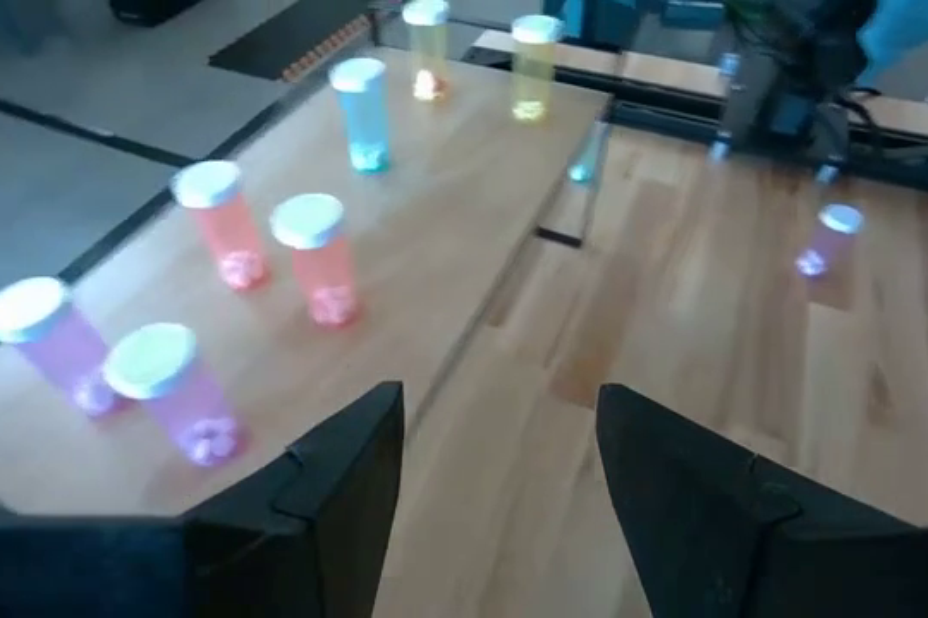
### The yellow bottle near (535, 28) is fixed in place; which horizontal direction should the pink bottle near (306, 220) be shifted to reach it?
[a] left [b] right
[b]

### What is the depth of the yellow bottle near (535, 28) relative to the pink bottle near (306, 220), as seen from the camera: farther or closer?
[a] farther [b] closer
[a]

### vertically in the picture, does the pink bottle near (306, 220) go down or up to reach the yellow bottle near (535, 28)?
[a] down [b] up
[b]

